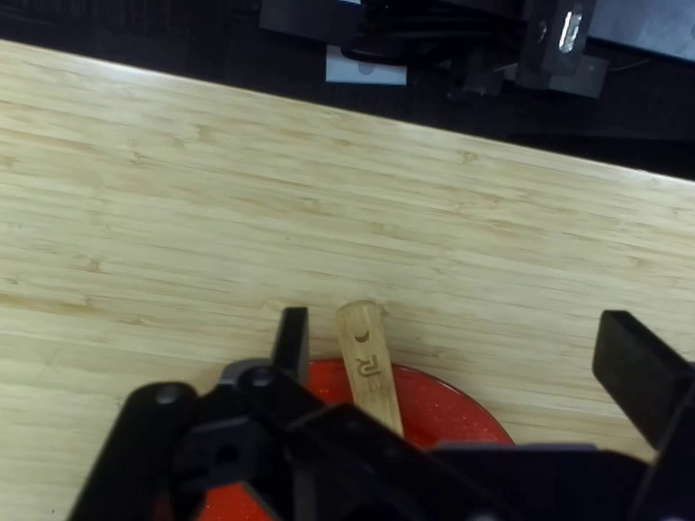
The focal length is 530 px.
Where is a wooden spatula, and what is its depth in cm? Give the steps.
Position in the image: (359, 323)
Endpoints: (347, 374), (391, 366)
Apparent size = sqrt((391 - 347)**2 + (374 - 366)**2) = 45 px
Actual size ~ 2.3 cm
Distance = focal length * actual size / apparent size = 530 * 2.3 / 45 = 27.1 cm
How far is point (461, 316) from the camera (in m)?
0.316
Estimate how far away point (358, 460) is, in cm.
8.4
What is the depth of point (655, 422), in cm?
13.1
